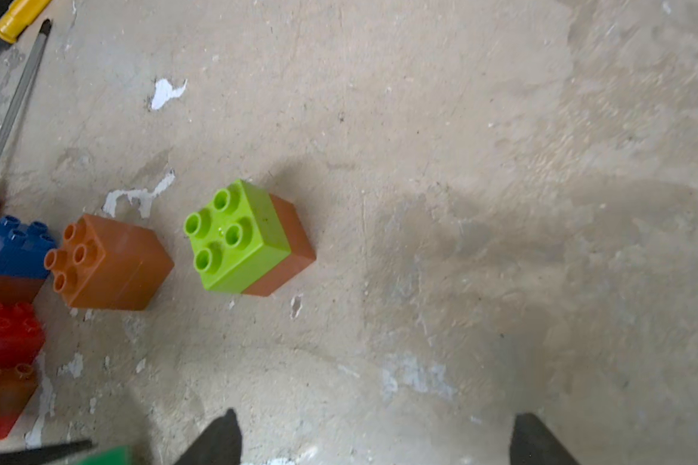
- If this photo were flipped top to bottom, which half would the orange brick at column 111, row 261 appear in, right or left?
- Left
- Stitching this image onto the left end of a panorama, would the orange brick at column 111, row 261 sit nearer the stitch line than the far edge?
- No
